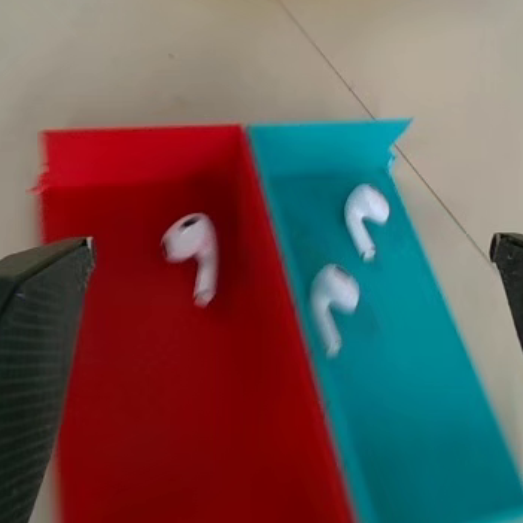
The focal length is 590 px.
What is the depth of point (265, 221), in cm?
23.4
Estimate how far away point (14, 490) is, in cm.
7.0
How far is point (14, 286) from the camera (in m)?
0.073
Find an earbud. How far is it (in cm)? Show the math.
Position in the image: (333, 285)
Edges: (319, 333), (344, 269)
Span in the image = √((344 - 319)² + (333 - 269)²) = 69 px
Physical span ≈ 3.1 cm
Distance from the camera = focal length × physical span / span in the image = 590 × 3.1 / 69 = 26.5 cm
